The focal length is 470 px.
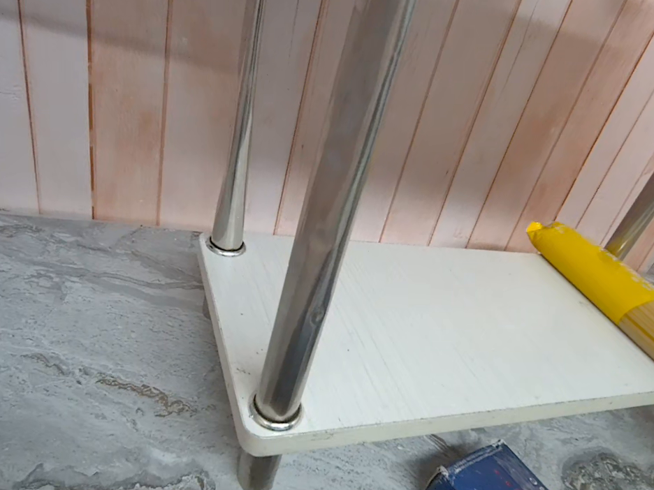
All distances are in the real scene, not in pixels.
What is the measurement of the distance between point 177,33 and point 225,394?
0.305 metres

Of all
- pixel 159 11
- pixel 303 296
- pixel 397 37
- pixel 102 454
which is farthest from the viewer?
pixel 159 11

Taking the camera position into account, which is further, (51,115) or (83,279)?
(51,115)

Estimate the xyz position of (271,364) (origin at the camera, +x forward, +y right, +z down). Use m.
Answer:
(0.229, -0.028, 0.057)

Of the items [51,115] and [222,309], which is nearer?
[222,309]

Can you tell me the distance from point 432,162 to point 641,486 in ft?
1.233

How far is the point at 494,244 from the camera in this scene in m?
0.677

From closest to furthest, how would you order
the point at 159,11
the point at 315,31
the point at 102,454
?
1. the point at 102,454
2. the point at 159,11
3. the point at 315,31

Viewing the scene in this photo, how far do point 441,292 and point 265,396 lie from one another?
208mm

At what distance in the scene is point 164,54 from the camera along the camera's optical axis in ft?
1.482

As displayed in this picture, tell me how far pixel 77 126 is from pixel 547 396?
1.500ft

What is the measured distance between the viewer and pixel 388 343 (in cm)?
32.0

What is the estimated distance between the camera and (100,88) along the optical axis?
0.449m

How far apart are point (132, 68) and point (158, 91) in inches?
1.05

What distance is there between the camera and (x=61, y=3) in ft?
1.363

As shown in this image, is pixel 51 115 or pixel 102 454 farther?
pixel 51 115

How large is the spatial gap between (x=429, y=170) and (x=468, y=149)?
0.054 m

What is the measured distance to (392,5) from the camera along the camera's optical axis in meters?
0.162

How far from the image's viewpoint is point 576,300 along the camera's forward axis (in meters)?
0.454

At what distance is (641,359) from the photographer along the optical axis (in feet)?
1.294

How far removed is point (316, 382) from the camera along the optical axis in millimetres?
272

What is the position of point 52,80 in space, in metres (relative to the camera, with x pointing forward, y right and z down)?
(0.436, -0.241, -0.132)

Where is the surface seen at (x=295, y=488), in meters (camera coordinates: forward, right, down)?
(0.281, -0.020, 0.145)
